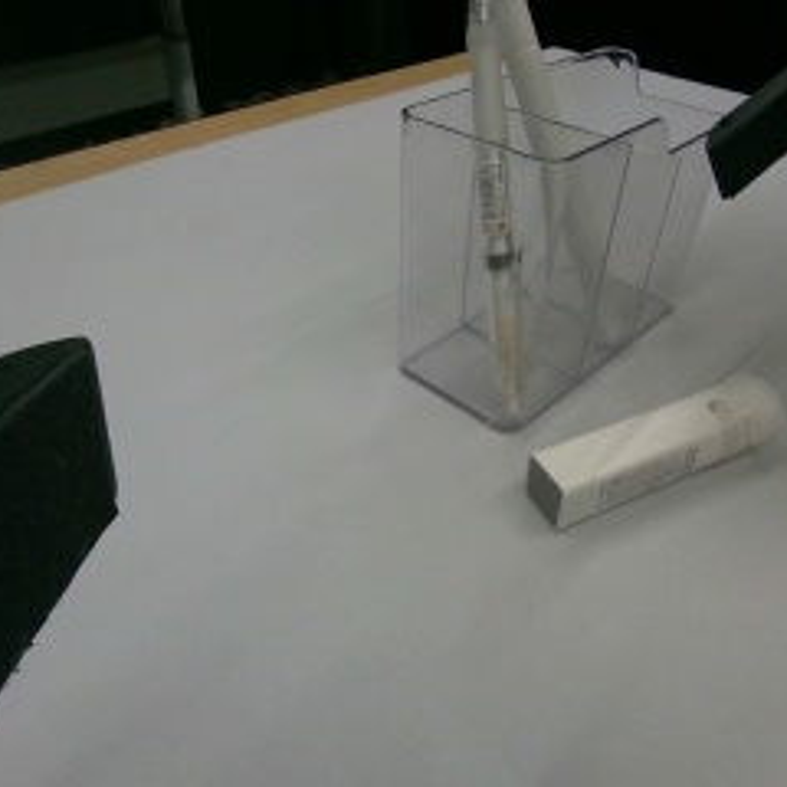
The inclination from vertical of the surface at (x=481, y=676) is 90°.
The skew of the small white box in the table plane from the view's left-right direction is 22°.
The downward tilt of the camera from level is 39°.
